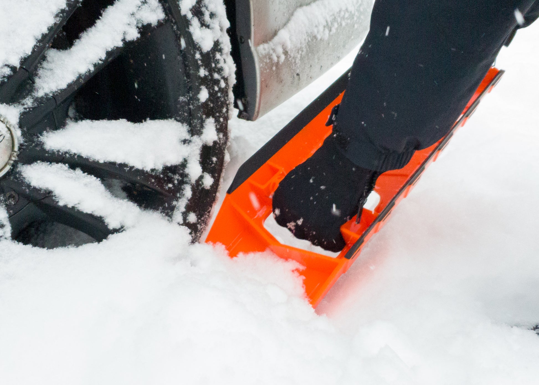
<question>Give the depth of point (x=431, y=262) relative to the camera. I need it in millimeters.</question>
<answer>694 mm</answer>
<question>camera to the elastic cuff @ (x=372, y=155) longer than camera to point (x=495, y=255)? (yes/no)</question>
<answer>no</answer>
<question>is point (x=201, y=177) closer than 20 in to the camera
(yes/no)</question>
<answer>no</answer>
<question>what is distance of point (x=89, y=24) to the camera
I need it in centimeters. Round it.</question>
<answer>57 cm</answer>
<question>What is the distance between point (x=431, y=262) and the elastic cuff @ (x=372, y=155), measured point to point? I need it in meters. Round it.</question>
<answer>0.22 m</answer>
